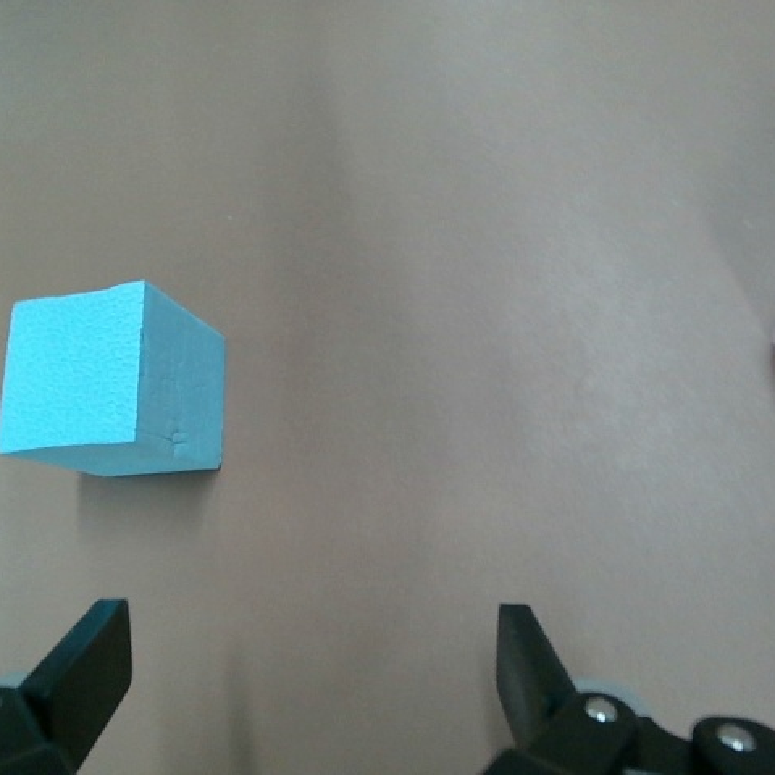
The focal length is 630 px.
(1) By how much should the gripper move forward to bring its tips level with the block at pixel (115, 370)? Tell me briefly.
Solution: About 6.2 cm, forward only.
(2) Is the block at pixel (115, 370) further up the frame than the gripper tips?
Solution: Yes.
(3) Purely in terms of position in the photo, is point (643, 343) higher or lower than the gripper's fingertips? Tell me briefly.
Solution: Point (643, 343) is higher in the photo.
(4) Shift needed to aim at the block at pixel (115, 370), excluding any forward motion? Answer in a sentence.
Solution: Move 7.4 cm left and 6.0 cm up to align with the block at pixel (115, 370).
